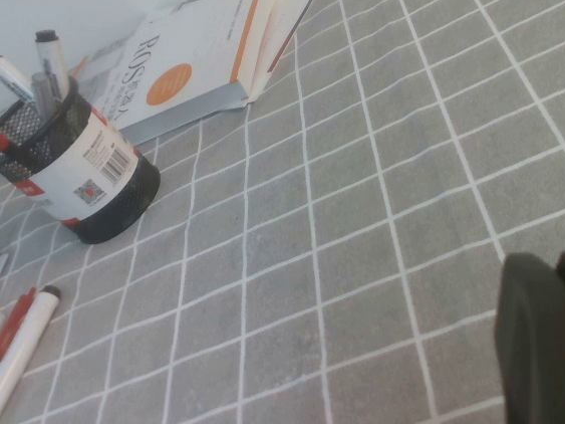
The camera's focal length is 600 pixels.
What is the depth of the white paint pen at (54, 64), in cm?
41.4
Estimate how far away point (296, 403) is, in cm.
29.5
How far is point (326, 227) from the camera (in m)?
0.366
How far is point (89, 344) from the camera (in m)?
0.410
